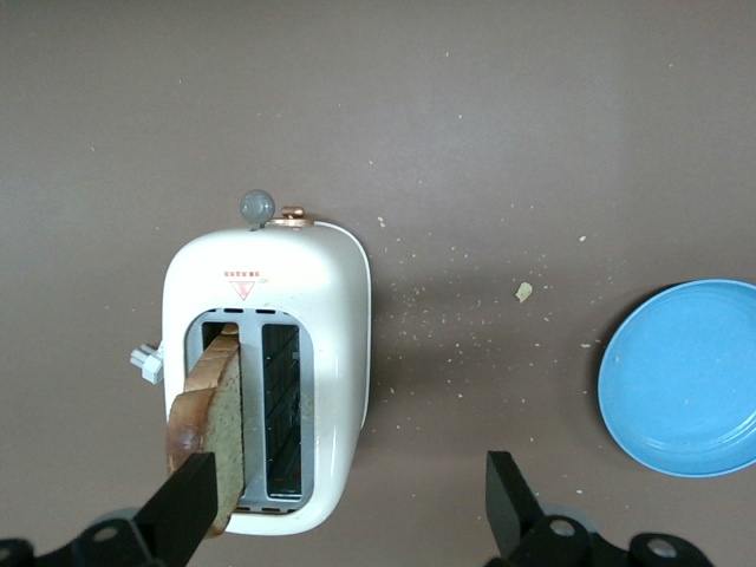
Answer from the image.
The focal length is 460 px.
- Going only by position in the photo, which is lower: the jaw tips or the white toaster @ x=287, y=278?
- The jaw tips.
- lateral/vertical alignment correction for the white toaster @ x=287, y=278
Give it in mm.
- 51 mm to the left, 57 mm up.
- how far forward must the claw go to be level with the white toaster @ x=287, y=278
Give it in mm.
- About 140 mm.
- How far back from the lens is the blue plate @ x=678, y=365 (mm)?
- About 452 mm.
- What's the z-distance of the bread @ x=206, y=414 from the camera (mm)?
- About 253 mm.
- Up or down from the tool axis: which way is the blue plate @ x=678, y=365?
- Down.
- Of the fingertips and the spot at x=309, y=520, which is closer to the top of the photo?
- The fingertips.
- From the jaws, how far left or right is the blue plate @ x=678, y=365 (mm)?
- 305 mm to the right.
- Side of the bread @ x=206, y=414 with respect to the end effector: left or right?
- Left.
